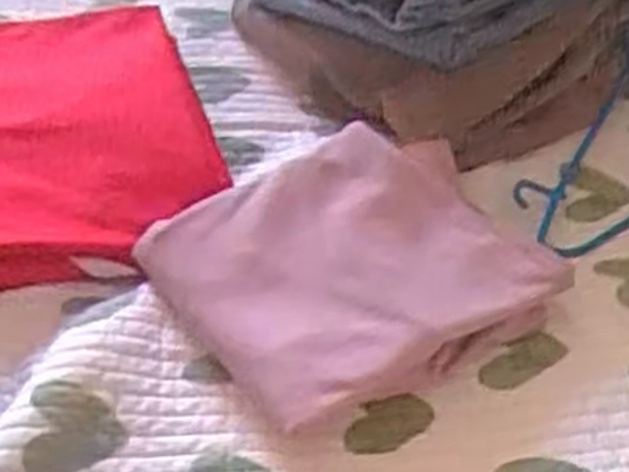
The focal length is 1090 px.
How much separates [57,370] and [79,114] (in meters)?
0.182

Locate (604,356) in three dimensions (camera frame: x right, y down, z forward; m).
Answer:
(0.157, 0.065, 0.580)

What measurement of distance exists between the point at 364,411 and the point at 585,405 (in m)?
0.118

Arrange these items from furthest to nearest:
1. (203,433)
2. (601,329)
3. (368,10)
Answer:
(368,10) > (601,329) > (203,433)

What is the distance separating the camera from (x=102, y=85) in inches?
26.45

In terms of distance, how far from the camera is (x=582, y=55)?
72.9cm

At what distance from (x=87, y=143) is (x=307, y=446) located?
0.236m

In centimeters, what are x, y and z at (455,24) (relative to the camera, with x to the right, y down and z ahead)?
(8.7, -13.1, 67.4)

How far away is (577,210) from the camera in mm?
672

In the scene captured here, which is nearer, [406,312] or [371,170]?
[406,312]

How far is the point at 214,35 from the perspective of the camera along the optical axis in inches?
30.96

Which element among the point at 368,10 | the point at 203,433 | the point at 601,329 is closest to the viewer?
the point at 203,433

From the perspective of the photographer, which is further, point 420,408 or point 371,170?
point 371,170

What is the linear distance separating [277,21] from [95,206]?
20.4cm

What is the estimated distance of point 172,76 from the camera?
0.723 m

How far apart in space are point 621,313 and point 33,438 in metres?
0.317

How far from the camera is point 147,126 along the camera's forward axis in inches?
25.94

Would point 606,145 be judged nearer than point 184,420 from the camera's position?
No

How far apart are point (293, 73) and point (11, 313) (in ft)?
0.894

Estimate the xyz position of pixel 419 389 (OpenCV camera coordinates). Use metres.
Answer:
(0.053, 0.078, 0.556)

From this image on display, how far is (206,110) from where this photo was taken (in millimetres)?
744

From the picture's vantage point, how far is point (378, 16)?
2.262ft

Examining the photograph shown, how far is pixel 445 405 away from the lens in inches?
21.94
